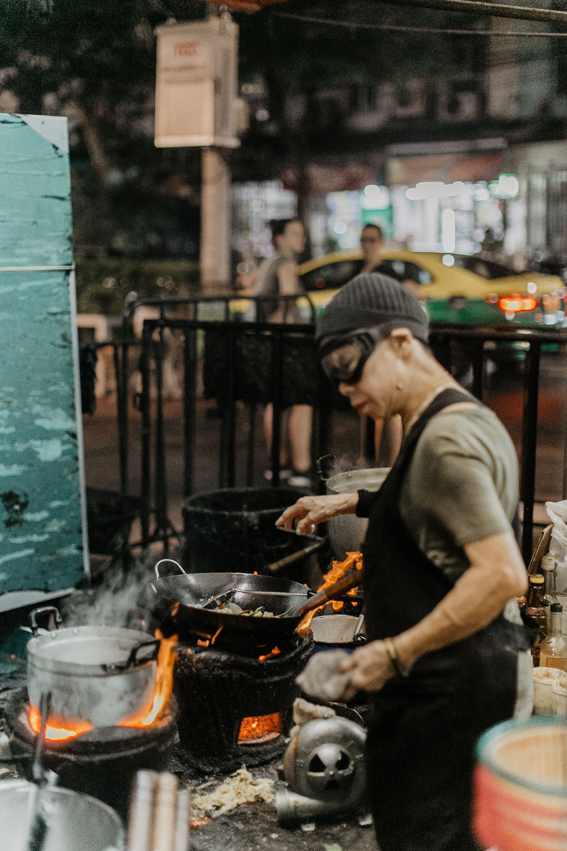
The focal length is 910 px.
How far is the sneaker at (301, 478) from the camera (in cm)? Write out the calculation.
Edges: (287, 480), (311, 480)
Physical size across the view ≈ 23.5 cm
Size in the image = 311 - 287 = 24 px
Depth = focal length * physical size / size in the image = 910 * 23.5 / 24 = 891.0 cm
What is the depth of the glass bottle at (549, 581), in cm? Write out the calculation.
Edges: (550, 555), (550, 604)
Physical size across the view ≈ 23.7 cm
Size in the image = 604 - 555 = 49 px
Depth = focal length * physical size / size in the image = 910 * 23.7 / 49 = 440.1 cm
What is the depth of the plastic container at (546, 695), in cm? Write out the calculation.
Edges: (549, 667), (549, 715)
Physical size across the view ≈ 21.2 cm
Size in the image = 715 - 667 = 48 px
Depth = focal length * physical size / size in the image = 910 * 21.2 / 48 = 401.9 cm
